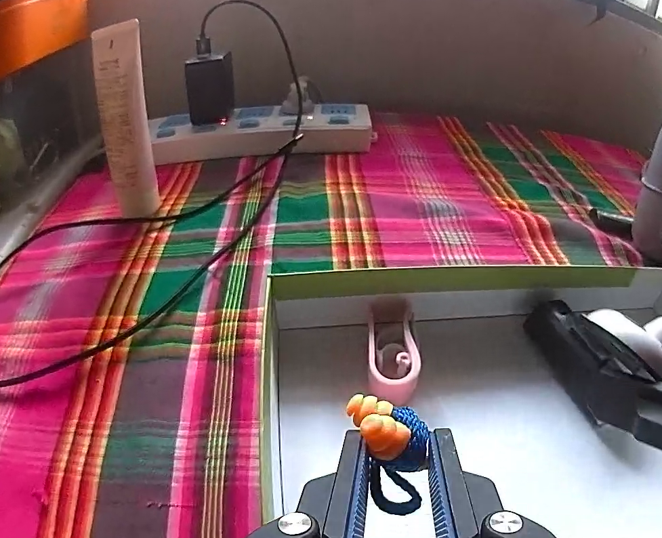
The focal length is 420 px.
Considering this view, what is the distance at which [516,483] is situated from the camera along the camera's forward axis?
0.449ft

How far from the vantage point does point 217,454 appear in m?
0.154

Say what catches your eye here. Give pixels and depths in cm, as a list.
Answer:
- pink clip (394, 354): 17.2 cm
- white tube (125, 120): 25.1 cm
- white power strip (262, 133): 35.8 cm

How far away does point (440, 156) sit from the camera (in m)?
0.375

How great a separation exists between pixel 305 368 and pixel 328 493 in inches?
3.98

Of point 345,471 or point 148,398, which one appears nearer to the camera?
point 345,471

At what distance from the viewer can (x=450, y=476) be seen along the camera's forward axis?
0.085 meters

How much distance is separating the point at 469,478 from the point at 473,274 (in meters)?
0.120

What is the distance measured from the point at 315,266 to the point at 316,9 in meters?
0.365

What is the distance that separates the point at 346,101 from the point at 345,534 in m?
0.506

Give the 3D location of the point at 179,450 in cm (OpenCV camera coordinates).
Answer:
(-6.6, 7.2, 15.5)

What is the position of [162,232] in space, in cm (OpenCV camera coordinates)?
(-11.9, -2.8, 27.7)

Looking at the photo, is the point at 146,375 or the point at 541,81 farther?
the point at 541,81

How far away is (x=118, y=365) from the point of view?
190mm

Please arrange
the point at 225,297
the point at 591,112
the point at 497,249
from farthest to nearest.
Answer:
the point at 591,112
the point at 497,249
the point at 225,297

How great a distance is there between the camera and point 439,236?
266 mm

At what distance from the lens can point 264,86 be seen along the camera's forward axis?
48.2cm

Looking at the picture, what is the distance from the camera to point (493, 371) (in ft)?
0.592
